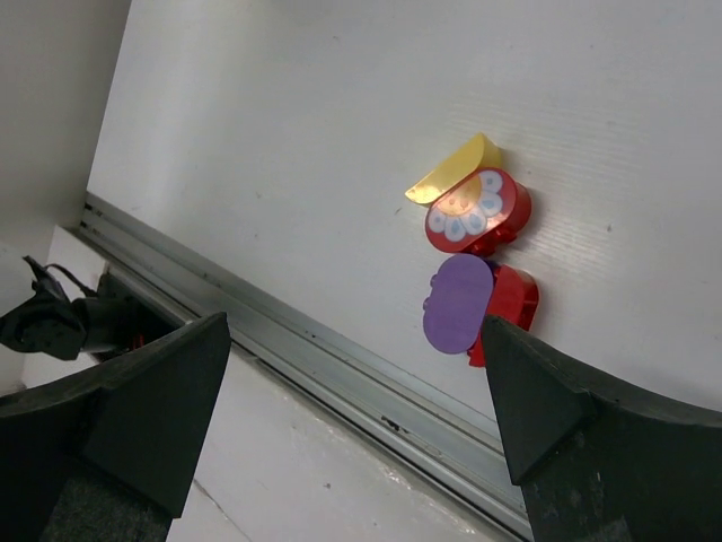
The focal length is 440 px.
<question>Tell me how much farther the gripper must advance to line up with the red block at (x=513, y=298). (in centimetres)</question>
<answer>6.9 centimetres</answer>
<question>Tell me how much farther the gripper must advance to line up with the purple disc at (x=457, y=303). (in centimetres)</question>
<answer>7.7 centimetres</answer>
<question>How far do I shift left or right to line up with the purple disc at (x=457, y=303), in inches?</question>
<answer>2.3 inches to the right</answer>
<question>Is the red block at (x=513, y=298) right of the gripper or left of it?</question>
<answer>right</answer>
